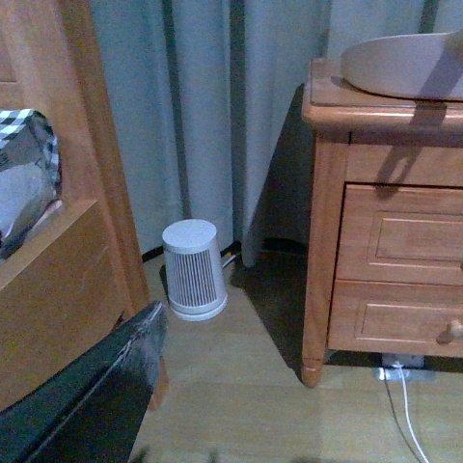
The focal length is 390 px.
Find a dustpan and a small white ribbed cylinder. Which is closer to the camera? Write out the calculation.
Dustpan: pixel (430, 68), depth ≈ 38.4 cm
Small white ribbed cylinder: pixel (194, 269), depth ≈ 77.4 cm
Compare the depths: 38.4 < 77.4
Closer to the camera: dustpan
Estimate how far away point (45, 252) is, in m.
0.329
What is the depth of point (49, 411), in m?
0.064
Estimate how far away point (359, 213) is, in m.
0.456
